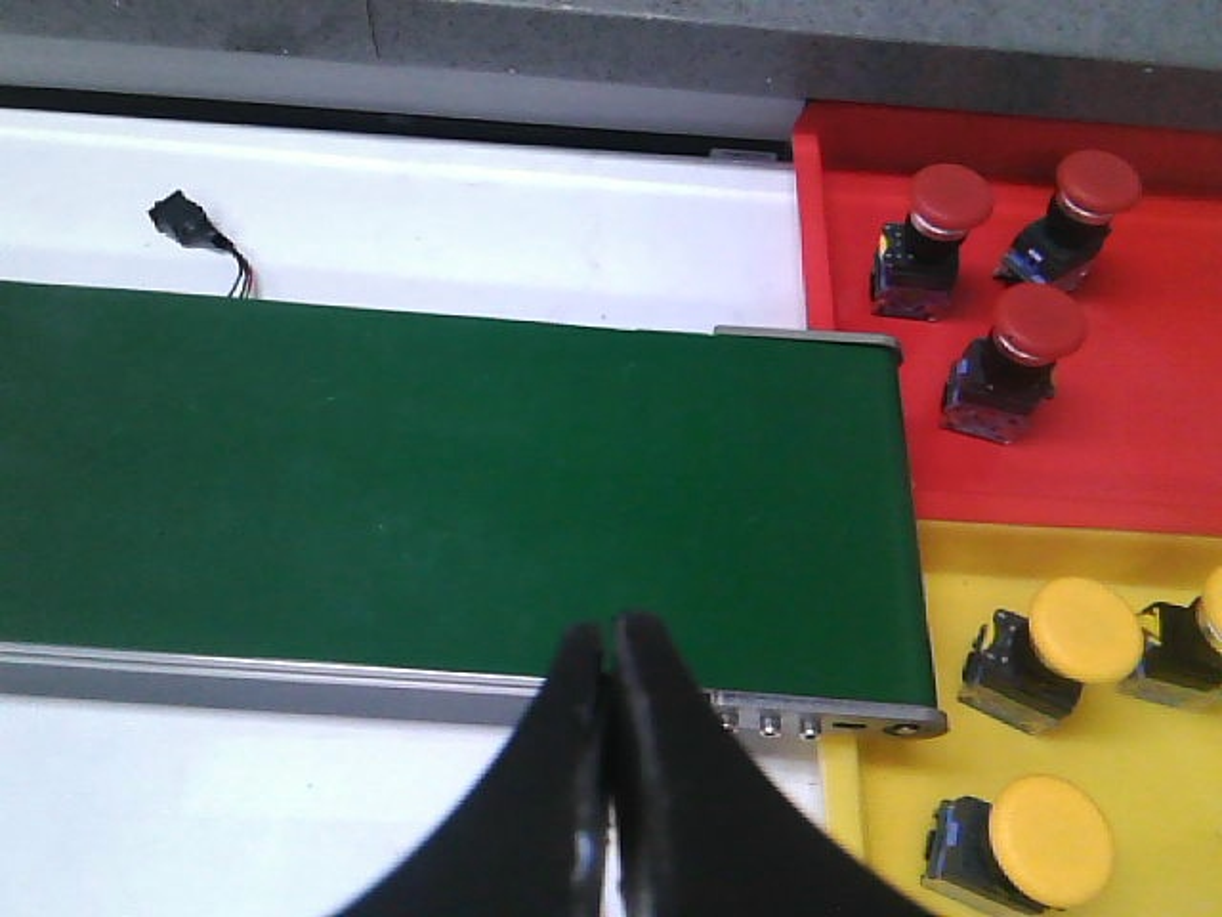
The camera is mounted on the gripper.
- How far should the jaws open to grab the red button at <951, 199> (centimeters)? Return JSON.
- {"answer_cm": 3.5}
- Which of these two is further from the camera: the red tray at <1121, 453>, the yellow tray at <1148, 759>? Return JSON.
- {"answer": "red tray"}
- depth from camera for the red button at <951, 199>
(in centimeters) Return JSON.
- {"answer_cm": 42.0}
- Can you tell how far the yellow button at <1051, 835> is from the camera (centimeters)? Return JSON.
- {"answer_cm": 28.5}
